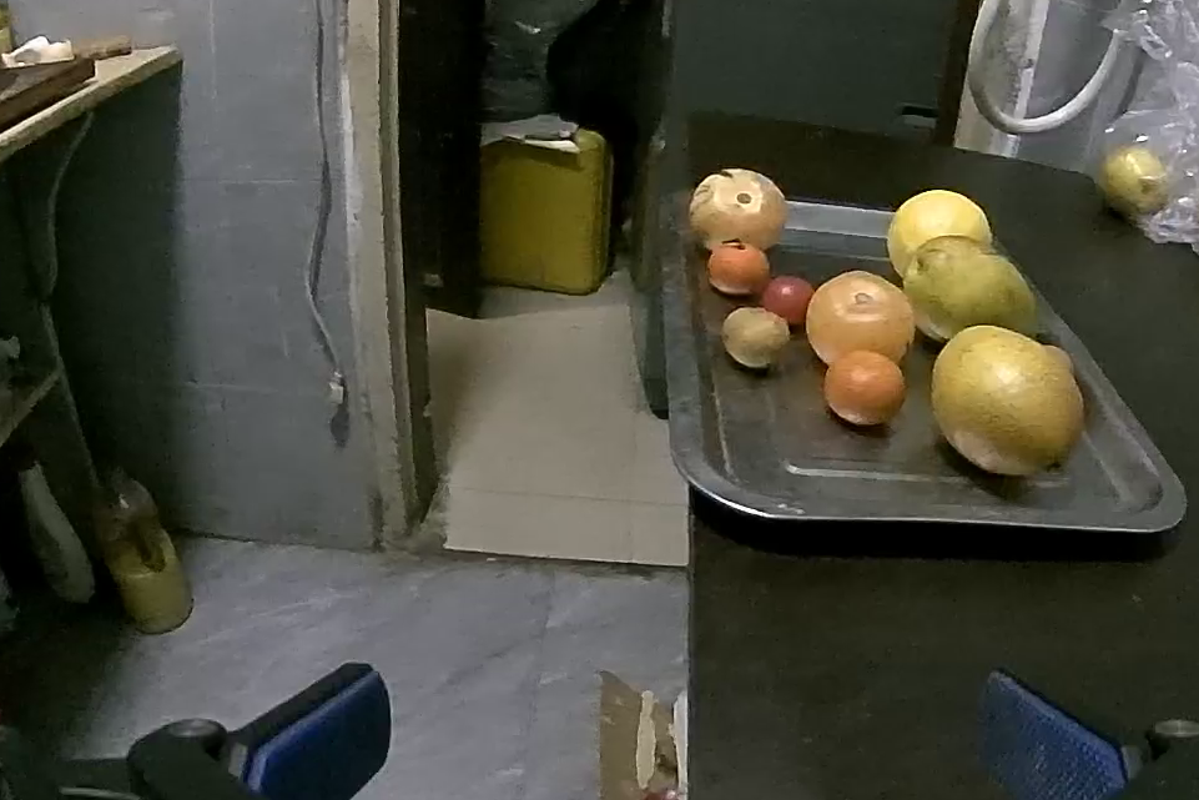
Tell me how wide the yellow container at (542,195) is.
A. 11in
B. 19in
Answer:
A
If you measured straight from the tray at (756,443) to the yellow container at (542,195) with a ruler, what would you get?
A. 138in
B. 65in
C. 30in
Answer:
B
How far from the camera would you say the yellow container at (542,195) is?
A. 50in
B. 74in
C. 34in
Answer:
B
